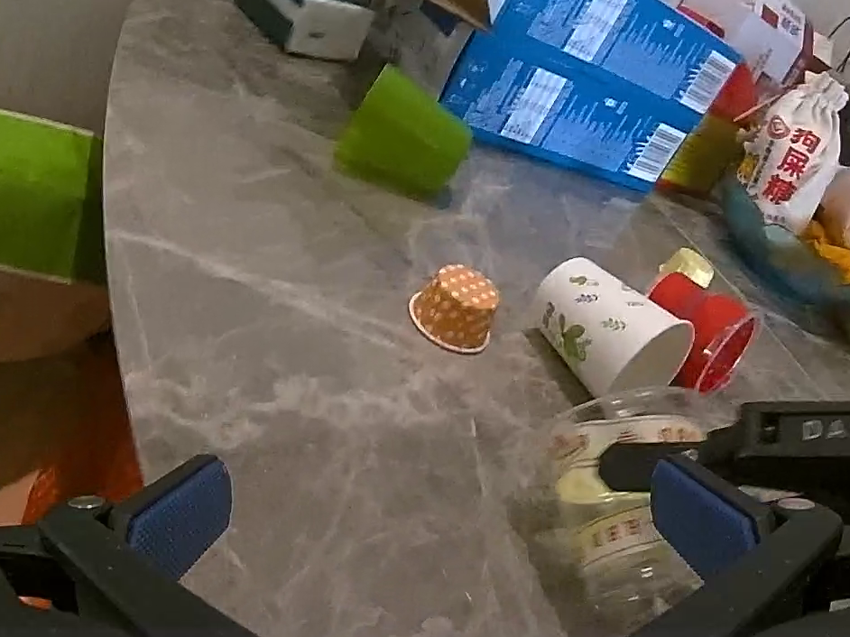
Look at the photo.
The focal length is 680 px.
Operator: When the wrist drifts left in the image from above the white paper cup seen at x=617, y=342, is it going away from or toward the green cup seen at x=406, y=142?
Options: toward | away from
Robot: toward
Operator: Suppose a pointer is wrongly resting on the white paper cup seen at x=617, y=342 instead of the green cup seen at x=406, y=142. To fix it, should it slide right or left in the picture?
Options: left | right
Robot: left
